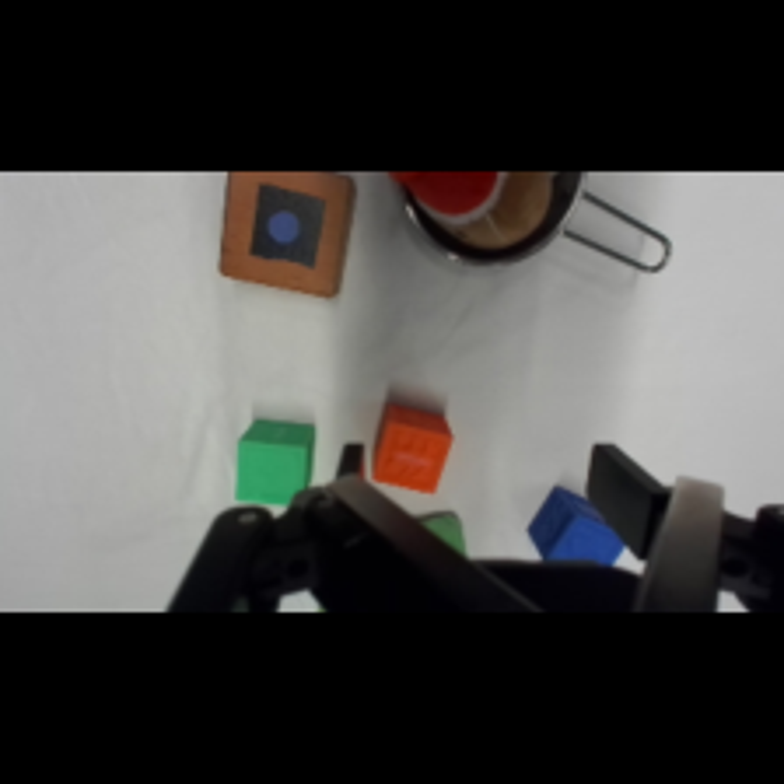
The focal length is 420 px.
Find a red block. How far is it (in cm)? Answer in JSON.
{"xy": [414, 446], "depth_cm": 34.3}
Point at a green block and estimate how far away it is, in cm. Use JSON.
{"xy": [274, 460], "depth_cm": 34.7}
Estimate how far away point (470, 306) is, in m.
0.368
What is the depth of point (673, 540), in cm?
8.6
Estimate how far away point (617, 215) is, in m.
0.335
